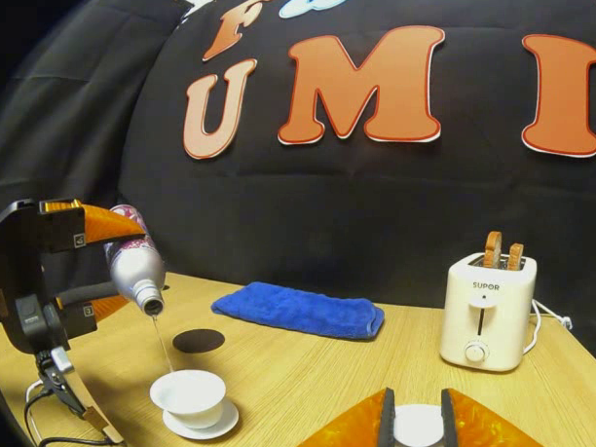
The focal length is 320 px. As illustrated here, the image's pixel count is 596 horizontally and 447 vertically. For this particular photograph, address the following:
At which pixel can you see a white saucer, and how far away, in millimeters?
[205,433], 227 millimeters

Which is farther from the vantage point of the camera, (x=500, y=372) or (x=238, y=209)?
(x=238, y=209)

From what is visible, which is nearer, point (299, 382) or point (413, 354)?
point (299, 382)

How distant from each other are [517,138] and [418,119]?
18.2 centimetres

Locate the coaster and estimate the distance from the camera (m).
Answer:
[198,341], 0.481 m

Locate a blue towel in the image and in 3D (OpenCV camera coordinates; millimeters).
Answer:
(299, 310), at (-3, 182, 572)

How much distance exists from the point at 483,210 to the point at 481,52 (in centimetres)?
34.7

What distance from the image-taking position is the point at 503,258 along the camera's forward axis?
1.325 feet

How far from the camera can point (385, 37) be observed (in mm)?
526

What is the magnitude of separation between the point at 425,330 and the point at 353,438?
452 mm

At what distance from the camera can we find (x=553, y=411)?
0.607ft

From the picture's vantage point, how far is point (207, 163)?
32.22 inches

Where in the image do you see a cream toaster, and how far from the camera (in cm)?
[486, 312], 30.5 cm

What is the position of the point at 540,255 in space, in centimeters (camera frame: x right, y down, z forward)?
(41.4, 5.7, 41.8)

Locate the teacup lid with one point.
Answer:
[418, 428]

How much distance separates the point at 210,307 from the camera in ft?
2.072

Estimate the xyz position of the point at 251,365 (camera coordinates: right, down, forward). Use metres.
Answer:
(-0.081, 0.219, 0.402)

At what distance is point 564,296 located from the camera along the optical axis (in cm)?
39.7

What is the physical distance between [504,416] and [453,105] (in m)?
0.542

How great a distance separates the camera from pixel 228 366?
0.400 meters

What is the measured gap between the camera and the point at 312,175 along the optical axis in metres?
0.653

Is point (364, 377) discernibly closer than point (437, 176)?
Yes
